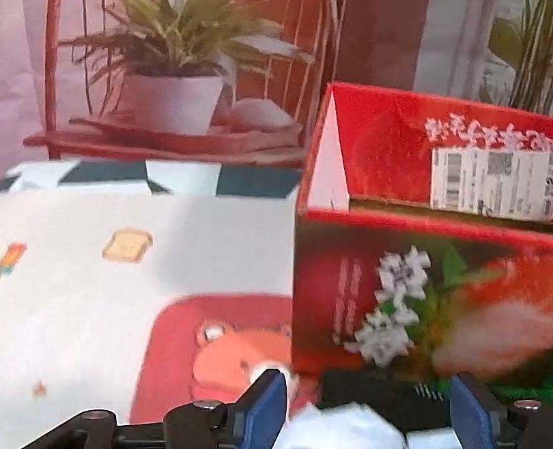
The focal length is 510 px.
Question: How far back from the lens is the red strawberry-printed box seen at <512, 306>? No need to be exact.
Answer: About 0.26 m.

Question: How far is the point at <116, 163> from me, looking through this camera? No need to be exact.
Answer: Estimated at 0.59 m.

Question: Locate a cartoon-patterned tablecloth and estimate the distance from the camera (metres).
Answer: <54, 319>, 0.36 m

